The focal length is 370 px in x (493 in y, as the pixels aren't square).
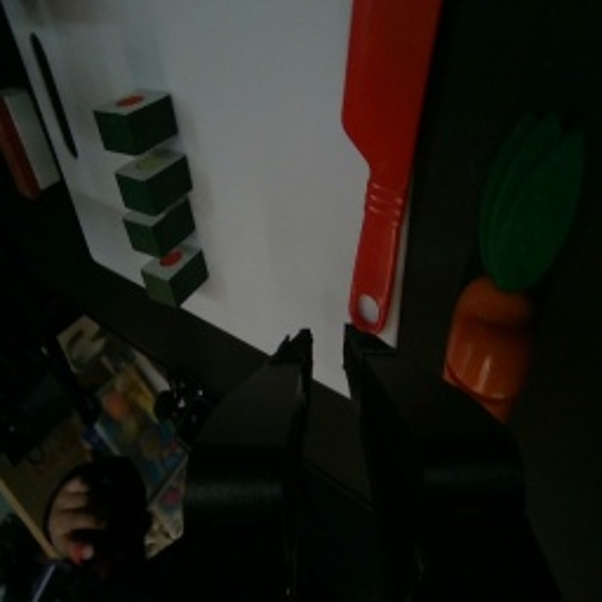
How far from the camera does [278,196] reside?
0.811ft

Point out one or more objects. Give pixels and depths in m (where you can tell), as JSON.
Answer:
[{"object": "green toy", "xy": [530, 201]}, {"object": "orange carrot toy", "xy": [483, 353]}, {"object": "red knife", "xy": [379, 142], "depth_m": 0.184}]

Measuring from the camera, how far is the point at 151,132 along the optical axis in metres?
0.26

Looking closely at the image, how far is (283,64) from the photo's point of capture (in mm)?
210

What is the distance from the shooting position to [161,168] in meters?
0.27

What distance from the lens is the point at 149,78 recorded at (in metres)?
0.28

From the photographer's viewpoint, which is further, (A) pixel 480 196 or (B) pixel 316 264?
(B) pixel 316 264

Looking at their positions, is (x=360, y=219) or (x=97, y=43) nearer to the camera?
(x=360, y=219)

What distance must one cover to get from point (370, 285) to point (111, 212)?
317 millimetres

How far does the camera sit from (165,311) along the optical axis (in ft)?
1.33

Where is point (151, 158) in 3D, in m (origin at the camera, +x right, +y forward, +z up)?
(-0.117, 0.283, 0.083)

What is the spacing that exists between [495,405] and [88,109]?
0.39 metres

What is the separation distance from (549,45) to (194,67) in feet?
0.69

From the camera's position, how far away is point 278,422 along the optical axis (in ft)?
0.28

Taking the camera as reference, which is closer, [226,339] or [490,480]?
[490,480]

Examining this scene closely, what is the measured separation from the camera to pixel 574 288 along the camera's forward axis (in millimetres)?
166

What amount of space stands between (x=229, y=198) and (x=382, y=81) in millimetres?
143

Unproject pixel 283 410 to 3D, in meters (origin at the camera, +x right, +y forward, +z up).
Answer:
(-0.005, 0.089, -0.020)
